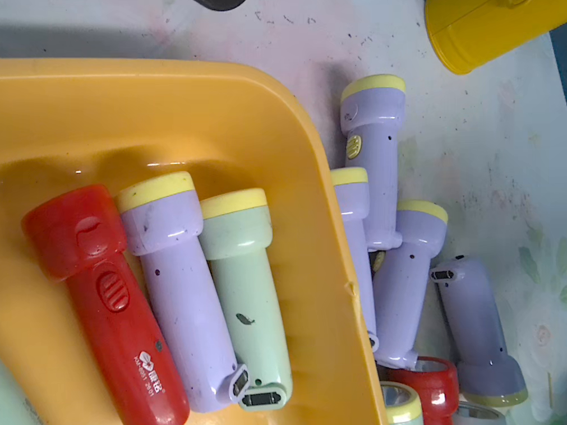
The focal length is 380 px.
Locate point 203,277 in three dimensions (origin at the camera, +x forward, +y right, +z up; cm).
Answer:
(19.5, -4.3, -3.3)

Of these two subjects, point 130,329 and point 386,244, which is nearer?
point 130,329

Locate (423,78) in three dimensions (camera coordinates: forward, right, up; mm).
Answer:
(443, 129, 121)

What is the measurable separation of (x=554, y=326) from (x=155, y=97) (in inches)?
21.65

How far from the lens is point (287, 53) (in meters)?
0.325

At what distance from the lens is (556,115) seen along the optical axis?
63.1cm

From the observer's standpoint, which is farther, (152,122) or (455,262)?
(455,262)

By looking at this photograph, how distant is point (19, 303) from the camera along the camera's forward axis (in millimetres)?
162

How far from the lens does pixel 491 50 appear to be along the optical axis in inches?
17.56

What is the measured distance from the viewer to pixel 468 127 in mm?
483

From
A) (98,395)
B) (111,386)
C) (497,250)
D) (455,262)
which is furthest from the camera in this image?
(497,250)

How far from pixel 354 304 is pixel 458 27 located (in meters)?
0.328

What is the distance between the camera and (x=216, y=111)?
0.211m

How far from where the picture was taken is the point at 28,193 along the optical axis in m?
0.176

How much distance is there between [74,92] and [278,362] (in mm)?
171

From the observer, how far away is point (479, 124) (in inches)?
19.65

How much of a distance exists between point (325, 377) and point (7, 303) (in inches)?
7.29

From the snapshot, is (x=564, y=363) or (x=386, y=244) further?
(x=564, y=363)

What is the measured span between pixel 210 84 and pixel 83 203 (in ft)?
0.268

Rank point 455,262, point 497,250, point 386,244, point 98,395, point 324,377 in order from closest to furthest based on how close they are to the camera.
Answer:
point 98,395 < point 324,377 < point 386,244 < point 455,262 < point 497,250

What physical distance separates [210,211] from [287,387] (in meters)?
0.106

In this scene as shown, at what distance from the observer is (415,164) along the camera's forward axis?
41.2 cm

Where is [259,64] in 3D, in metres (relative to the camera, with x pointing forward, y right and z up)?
(0.303, -0.022, 0.103)
